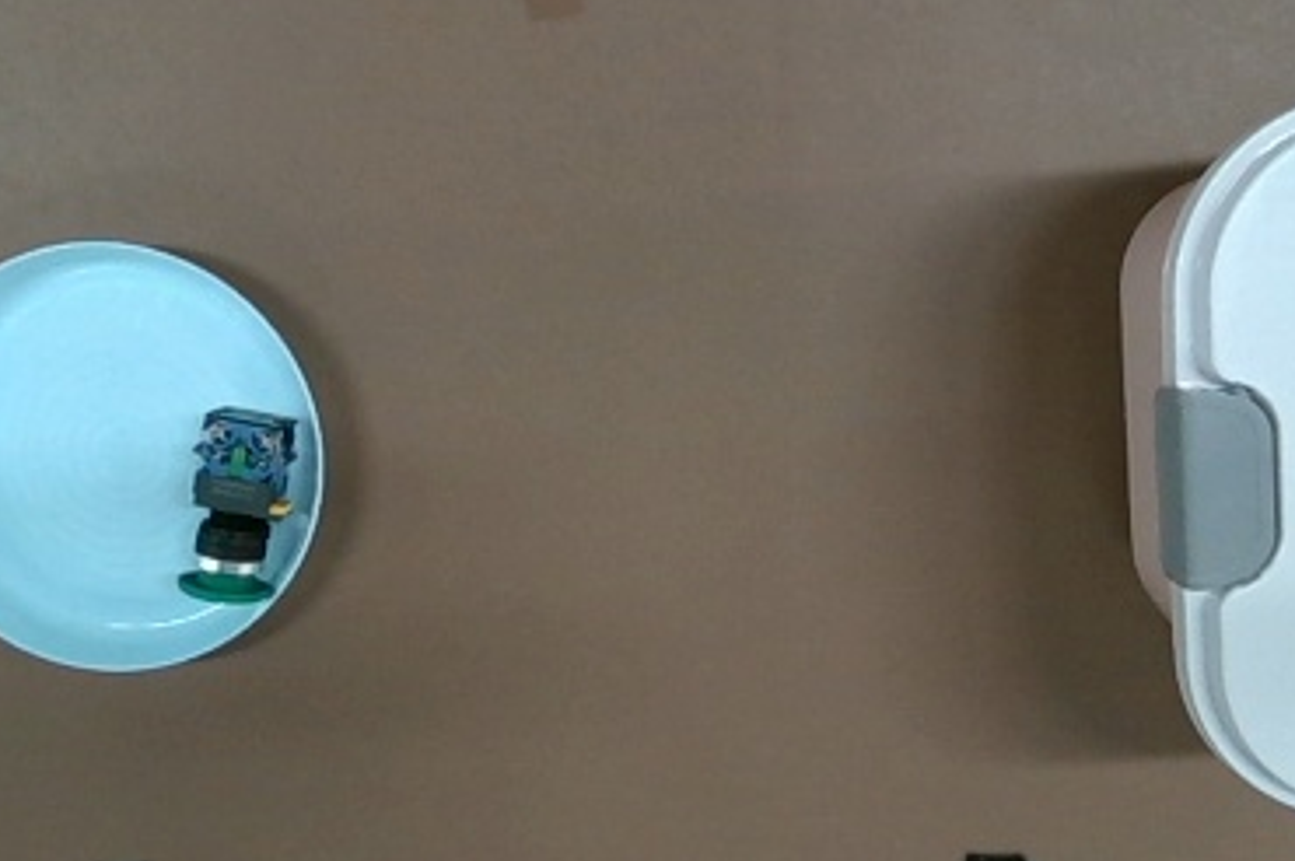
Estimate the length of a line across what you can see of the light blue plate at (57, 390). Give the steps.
Real span ≈ 18.5 cm
Edges: (106, 243), (106, 670)
Apparent span = 670 - 243 = 427 px
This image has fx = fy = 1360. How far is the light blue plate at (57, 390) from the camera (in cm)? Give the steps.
Distance from the camera = focal length * real span / apparent span = 1360 * 18.5 / 427 = 58.9 cm
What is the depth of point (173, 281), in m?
0.576
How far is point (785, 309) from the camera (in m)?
0.578
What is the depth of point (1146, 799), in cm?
60.0
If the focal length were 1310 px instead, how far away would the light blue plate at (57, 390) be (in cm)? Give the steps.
Distance from the camera = focal length * real span / apparent span = 1310 * 18.5 / 427 = 56.8 cm
